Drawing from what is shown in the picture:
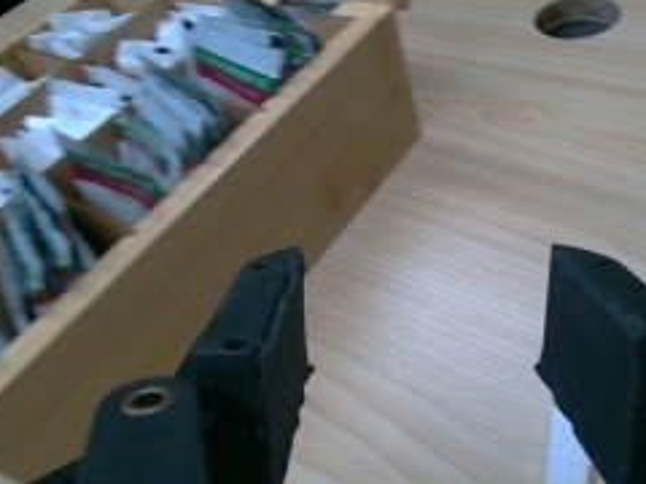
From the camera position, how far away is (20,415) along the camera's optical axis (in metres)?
0.18

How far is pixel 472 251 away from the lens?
25.2 cm

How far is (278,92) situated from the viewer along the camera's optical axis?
0.775 feet

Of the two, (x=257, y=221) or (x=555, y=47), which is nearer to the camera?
(x=257, y=221)

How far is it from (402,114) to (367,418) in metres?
0.15

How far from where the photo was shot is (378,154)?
28.5 centimetres

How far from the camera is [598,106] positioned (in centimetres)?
28.6

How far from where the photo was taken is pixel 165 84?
0.25 meters

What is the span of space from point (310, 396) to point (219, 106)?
0.12m

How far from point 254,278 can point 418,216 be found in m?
0.19

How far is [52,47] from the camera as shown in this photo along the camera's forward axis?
348 mm

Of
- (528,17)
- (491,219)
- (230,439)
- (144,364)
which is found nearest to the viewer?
(230,439)

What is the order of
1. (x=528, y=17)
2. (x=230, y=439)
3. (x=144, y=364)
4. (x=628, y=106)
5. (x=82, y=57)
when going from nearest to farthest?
1. (x=230, y=439)
2. (x=144, y=364)
3. (x=628, y=106)
4. (x=82, y=57)
5. (x=528, y=17)

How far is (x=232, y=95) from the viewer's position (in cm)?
25.5

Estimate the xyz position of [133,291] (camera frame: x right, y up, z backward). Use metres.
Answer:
(-0.062, -0.017, -0.201)

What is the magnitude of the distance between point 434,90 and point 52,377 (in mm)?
245

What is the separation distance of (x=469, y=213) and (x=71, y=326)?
0.555 feet

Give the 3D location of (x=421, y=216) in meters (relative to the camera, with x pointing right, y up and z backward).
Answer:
(0.047, 0.012, -0.274)

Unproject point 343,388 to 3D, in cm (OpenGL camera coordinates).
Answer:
(0.8, -5.7, -22.8)

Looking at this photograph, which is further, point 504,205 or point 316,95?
point 504,205

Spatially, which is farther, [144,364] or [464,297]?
[464,297]

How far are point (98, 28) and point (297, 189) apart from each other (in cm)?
17.1

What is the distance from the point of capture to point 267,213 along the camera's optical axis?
0.24m
